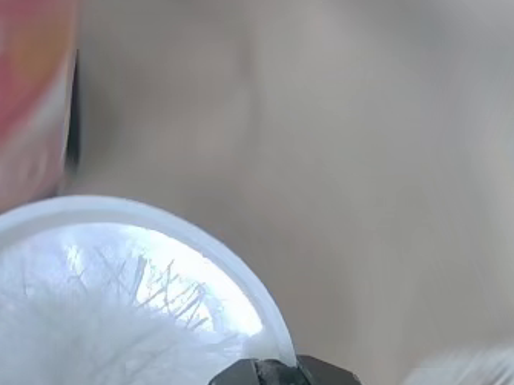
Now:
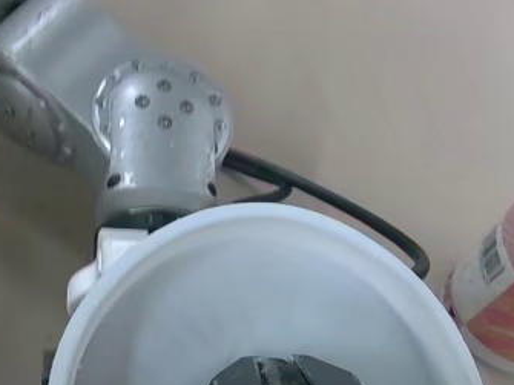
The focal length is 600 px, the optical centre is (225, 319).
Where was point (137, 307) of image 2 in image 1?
moved
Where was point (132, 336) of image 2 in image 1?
moved
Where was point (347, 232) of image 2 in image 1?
moved
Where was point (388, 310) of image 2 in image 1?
moved
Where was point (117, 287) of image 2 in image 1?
moved
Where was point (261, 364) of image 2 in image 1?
moved
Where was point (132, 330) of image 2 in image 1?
moved
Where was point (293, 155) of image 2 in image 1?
out of view
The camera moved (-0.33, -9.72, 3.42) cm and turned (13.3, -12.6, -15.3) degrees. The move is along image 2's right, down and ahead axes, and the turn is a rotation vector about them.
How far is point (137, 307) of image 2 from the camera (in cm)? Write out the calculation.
In image 1: it moved, so can't triangulate
Depth ≈ 9.4 cm
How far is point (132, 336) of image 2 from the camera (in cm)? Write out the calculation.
In image 1: it moved, so can't triangulate
Depth ≈ 9.4 cm
